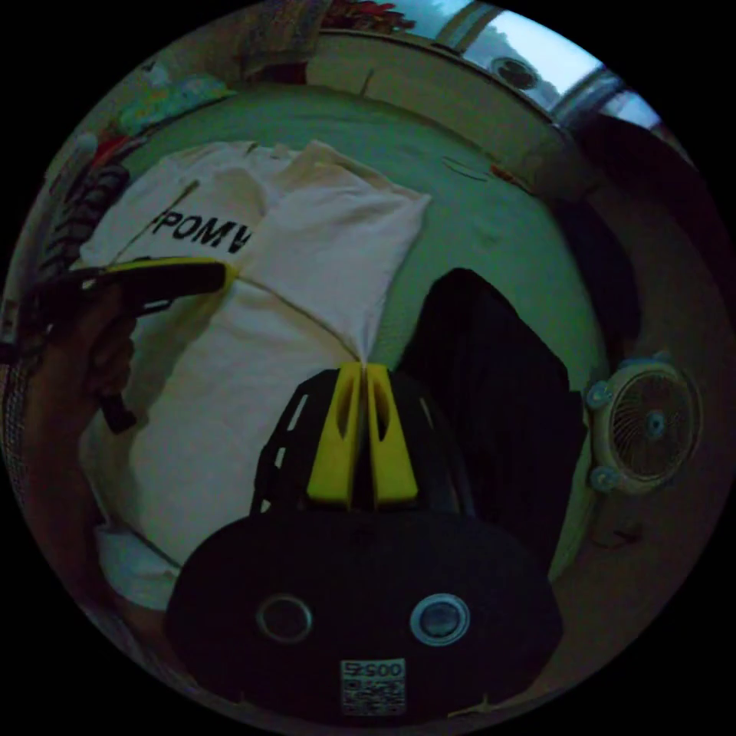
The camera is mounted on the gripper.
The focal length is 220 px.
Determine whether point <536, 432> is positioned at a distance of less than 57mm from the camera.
no
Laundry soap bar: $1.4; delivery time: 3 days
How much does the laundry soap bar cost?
The laundry soap bar costs $1.4.
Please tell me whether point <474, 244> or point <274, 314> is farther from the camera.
point <474, 244>
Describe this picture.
In a dim room seen through a fisheye lens, yellow-tipped grippers handle a pale shirt with dark lettering on a green bed-like surface, with dark fabric beside it and a fan to the right.
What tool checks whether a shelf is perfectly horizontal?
A spirit level
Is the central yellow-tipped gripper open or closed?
Nearly closed, pinching fabric
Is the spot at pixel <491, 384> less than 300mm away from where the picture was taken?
yes
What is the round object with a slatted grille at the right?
An electric fan
